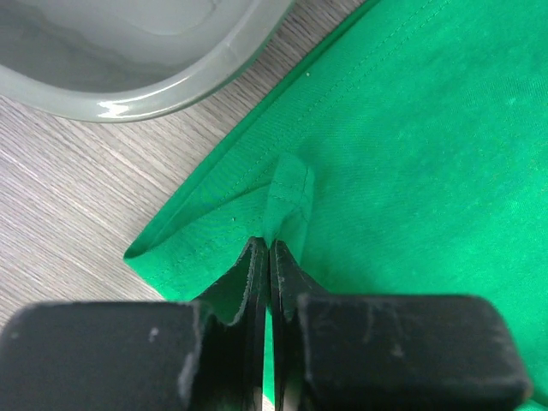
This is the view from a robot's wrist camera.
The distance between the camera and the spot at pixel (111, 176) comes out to 16.7 centimetres.
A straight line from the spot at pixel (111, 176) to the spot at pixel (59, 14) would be 7.2 centimetres long.
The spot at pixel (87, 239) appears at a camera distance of 17.7 centimetres.
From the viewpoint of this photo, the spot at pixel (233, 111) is 15.5 centimetres away.
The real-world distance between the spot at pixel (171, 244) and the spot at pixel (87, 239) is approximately 4.8 centimetres.
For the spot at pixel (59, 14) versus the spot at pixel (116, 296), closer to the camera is the spot at pixel (59, 14).
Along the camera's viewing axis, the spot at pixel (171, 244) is 17.0 centimetres out.
